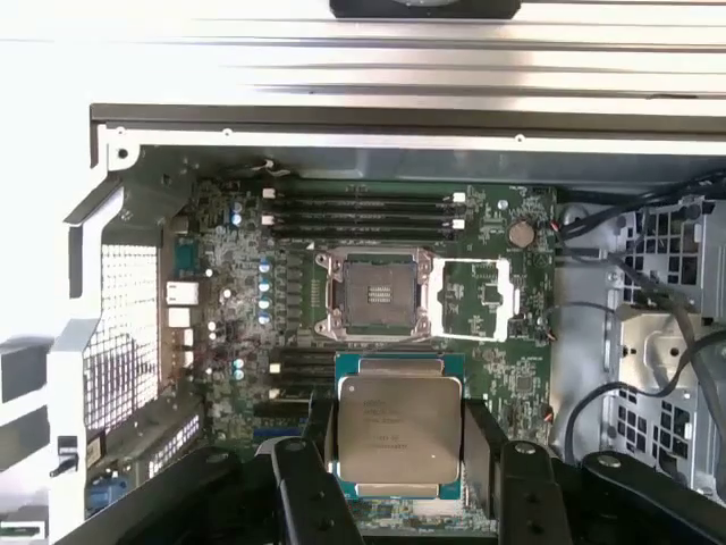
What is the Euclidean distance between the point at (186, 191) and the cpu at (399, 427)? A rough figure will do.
23 centimetres
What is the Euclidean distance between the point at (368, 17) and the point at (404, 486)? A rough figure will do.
37 centimetres
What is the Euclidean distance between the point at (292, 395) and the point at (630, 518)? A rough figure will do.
29 centimetres
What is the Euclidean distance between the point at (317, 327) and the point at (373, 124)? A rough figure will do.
19 centimetres
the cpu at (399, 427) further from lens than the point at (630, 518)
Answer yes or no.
yes
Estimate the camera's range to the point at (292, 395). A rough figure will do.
36 centimetres
